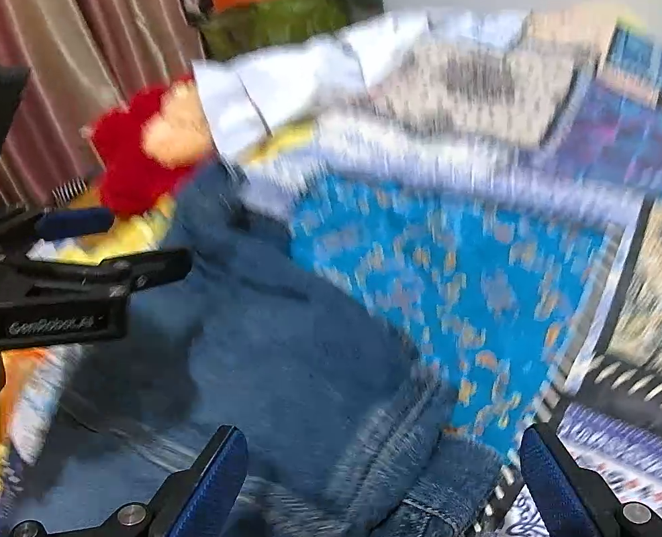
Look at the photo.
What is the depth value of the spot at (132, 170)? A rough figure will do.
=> Close to 0.49 m.
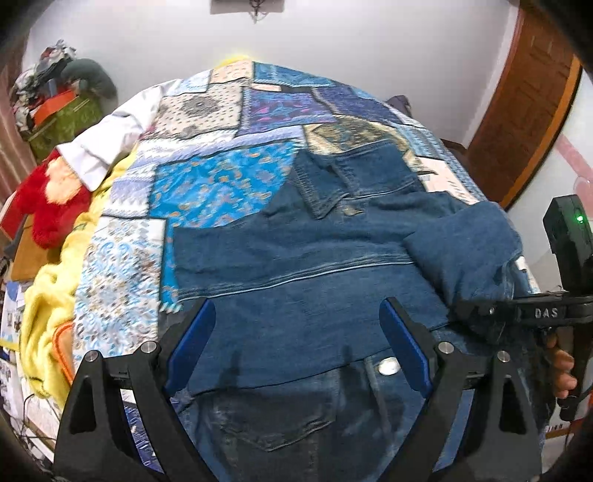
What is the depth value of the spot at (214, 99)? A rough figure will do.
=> Close to 0.49 m.
